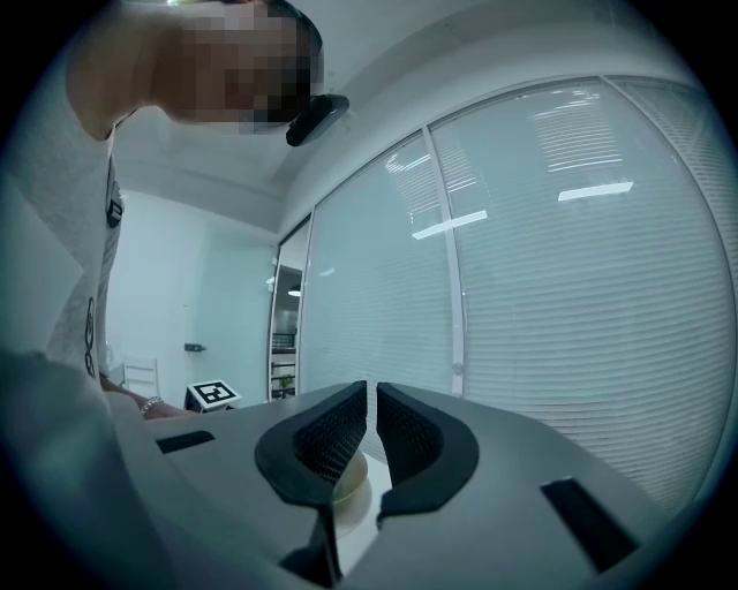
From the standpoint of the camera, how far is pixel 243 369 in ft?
5.207

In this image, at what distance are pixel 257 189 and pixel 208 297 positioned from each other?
1553mm

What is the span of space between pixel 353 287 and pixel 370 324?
0.237 metres

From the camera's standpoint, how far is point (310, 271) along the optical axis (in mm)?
1298

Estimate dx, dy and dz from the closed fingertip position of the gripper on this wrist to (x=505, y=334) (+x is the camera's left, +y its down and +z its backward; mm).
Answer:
(-420, 71, -331)

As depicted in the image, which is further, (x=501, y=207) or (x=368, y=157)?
(x=368, y=157)

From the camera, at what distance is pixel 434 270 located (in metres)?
0.640

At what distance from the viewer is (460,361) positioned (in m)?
0.491

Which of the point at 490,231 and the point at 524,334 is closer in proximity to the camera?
the point at 524,334

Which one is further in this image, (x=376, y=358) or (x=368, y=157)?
(x=368, y=157)

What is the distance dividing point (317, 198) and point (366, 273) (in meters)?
1.007

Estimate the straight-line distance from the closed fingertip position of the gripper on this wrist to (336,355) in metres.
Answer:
0.906

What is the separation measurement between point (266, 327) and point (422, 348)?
186.7 cm

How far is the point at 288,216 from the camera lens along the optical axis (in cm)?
188.2

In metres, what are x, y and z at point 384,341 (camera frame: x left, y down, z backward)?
(-0.070, 0.211, -0.741)

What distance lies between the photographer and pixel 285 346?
2.333 m

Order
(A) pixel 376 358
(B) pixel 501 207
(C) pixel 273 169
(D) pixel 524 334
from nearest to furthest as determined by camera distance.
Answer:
(D) pixel 524 334 → (B) pixel 501 207 → (A) pixel 376 358 → (C) pixel 273 169

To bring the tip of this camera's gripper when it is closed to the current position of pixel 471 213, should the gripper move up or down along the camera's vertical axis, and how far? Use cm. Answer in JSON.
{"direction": "up", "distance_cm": 35.3}

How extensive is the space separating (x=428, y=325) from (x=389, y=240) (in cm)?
44.3

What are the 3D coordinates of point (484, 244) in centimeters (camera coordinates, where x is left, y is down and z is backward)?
(-40.0, -16.7, -52.1)

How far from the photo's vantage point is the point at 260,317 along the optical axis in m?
1.811

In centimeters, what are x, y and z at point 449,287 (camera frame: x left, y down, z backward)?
(-28.9, -2.2, -59.0)

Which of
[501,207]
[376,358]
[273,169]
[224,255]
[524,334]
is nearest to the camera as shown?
[524,334]

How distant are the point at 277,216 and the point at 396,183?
1944 mm

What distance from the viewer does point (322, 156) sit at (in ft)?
5.214

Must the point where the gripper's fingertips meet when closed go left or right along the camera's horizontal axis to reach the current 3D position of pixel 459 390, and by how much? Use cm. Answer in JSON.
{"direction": "right", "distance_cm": 29.4}

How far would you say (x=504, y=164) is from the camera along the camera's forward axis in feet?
1.558
